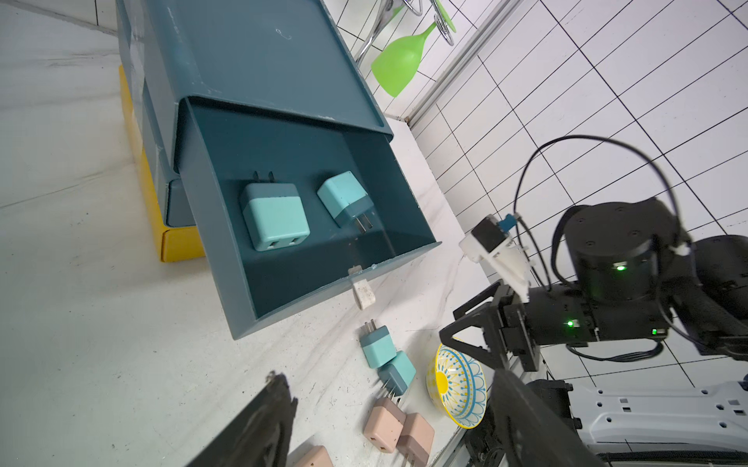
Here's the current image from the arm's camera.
**Question:** In the tool frame, what's the up/down move from the current aim to the pinkish-beige plug near 383,429?
A) down by 27.3 cm
B) up by 27.3 cm
**Answer:** A)

**Question:** In the tool frame, what's the up/down move from the current aim to the teal-blue plastic drawer box near 253,98?
A) down by 8.5 cm
B) up by 8.5 cm
**Answer:** B)

**Question:** In the direction the gripper is pointing, how far off is the pinkish-beige plug near 383,429?
A) 13.2 cm
B) 8.1 cm
**Answer:** A)

**Question:** From the tips of the fingers, how far forward along the approach axis is the teal-blue plastic drawer box near 253,98?
A) 13.3 cm
B) 6.9 cm
**Answer:** A)

**Question:** The teal-blue plastic drawer box near 253,98 - right of the hand or not?
A) No
B) Yes
**Answer:** A)

